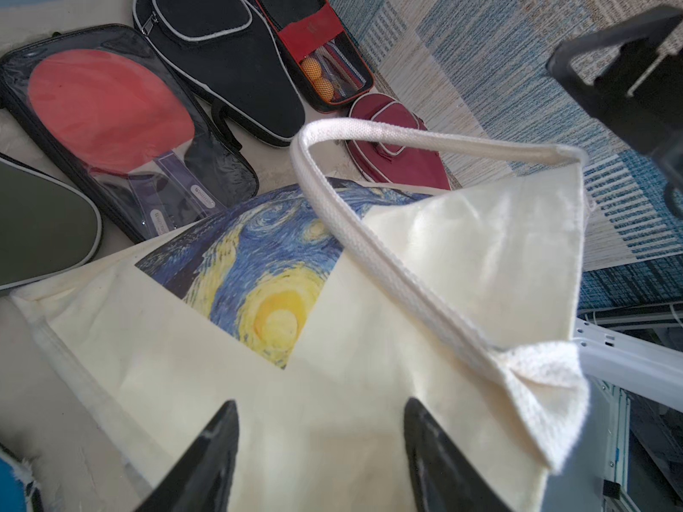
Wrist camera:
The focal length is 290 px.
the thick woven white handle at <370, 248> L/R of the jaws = right
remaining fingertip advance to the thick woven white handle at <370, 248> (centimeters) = 5.8
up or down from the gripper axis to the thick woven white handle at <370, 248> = up
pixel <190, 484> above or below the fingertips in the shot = below
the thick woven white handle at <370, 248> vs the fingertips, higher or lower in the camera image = higher
